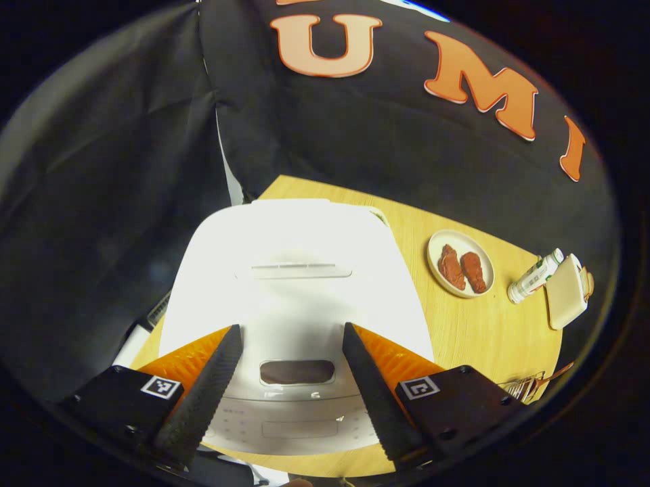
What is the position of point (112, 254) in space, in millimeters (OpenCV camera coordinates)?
(-610, 35, 398)

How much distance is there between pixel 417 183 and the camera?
577mm

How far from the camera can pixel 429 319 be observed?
13.72 inches

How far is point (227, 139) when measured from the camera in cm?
70.2

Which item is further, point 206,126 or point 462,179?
point 206,126

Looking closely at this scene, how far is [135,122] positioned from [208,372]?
670mm

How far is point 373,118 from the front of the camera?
1.597ft

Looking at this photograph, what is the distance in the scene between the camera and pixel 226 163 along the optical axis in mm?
800

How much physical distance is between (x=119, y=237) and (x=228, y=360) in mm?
619

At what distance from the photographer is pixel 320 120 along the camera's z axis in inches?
21.63

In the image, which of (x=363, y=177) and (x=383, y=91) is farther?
(x=363, y=177)

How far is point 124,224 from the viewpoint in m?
0.421

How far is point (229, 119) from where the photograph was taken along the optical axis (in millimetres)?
624

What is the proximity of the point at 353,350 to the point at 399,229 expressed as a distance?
1.492ft

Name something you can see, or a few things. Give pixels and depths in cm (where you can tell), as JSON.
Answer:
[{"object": "plate", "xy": [461, 262], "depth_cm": 44.4}, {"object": "bottle", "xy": [534, 276]}]

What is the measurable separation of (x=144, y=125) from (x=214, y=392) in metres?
0.693

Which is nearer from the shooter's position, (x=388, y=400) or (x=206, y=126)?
(x=388, y=400)

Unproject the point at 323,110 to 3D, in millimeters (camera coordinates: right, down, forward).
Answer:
(14, -437, 519)
